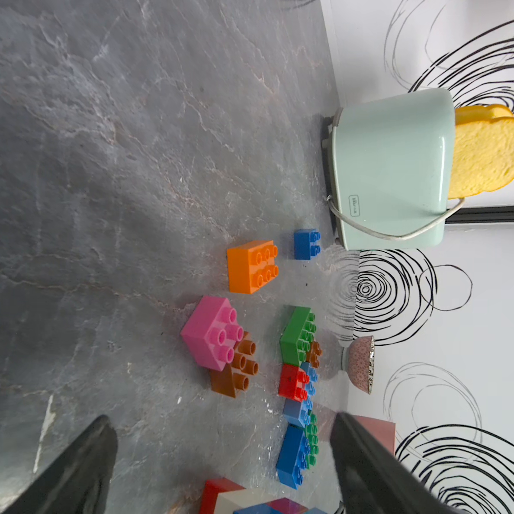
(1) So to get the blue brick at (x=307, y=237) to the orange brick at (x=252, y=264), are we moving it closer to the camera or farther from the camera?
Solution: Closer.
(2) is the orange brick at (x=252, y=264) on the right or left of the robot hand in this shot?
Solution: Right.
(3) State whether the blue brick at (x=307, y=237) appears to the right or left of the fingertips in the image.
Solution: Right.
